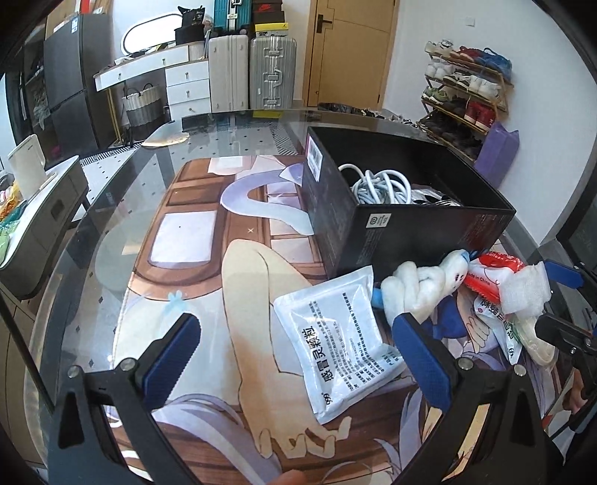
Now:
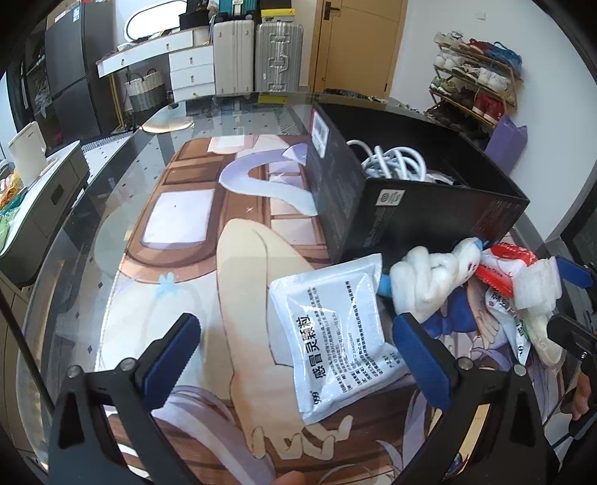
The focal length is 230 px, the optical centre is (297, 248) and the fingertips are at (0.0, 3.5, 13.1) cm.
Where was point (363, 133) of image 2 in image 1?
[355, 154]
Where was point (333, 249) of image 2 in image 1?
[329, 266]
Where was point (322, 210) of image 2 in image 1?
[318, 230]
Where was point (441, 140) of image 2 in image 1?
[431, 155]
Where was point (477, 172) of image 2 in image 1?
[464, 186]
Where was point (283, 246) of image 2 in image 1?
[283, 264]
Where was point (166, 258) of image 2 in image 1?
[174, 276]
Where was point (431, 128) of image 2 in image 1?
[420, 145]
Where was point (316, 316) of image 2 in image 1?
[319, 326]
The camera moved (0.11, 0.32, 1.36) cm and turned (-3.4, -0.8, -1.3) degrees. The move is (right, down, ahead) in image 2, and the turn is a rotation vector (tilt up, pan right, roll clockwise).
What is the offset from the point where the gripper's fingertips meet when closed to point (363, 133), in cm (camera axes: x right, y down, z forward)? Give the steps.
Same point in image 1: (355, 154)
Lens distortion: too large to triangulate
Estimated depth ≈ 18.5 cm
Right of the camera ≈ 6.1 cm
Down from the camera ≈ -10.5 cm
Offset = (right, down, depth) - fingertips = (6.1, -10.5, 18.5) - (0.0, 3.5, 13.1) = (6.1, -14.0, 5.4) cm
Would closing now pinch that exact spot? no
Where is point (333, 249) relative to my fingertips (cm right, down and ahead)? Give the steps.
Same point in image 1: (329, 266)
Lens distortion: small
With the camera's turn undone = (329, 266) rotated by (3.4, 0.8, 1.3) degrees = (332, 253)
Parallax in y = 253 - 249 = 4 px, too small to triangulate
Estimated depth ≈ 14.5 cm
Right of the camera = (x - centre x) · depth / focal length = (333 - 297) · 14.5 / 230 = 2.3 cm
Down from the camera = (y - centre y) · depth / focal length = (249 - 248) · 14.5 / 230 = 0.1 cm
Offset = (right, down, depth) - fingertips = (2.3, 0.1, 14.5) - (0.0, 3.5, 13.1) = (2.3, -3.4, 1.4) cm
Would closing now pinch that exact spot? no
